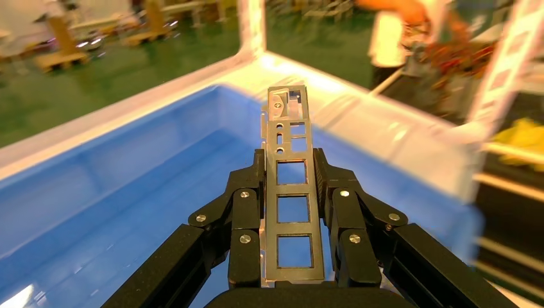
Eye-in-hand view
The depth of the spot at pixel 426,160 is 0.44 m.
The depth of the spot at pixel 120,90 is 2.61 m.
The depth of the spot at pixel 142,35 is 3.49 m.
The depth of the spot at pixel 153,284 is 0.08 m.
